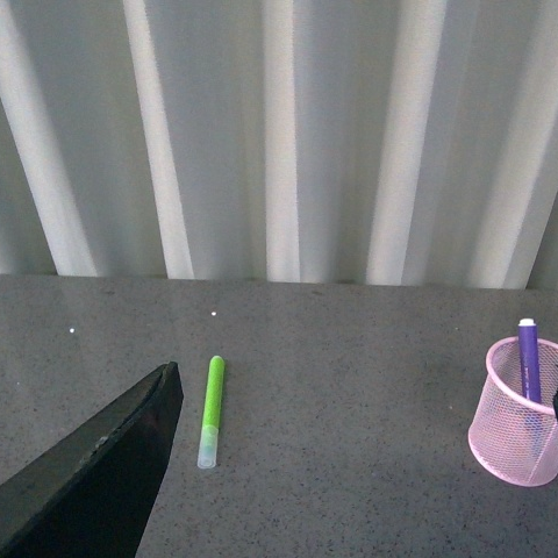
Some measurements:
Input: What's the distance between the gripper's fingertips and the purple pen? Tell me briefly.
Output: Roughly 0.341 meters.
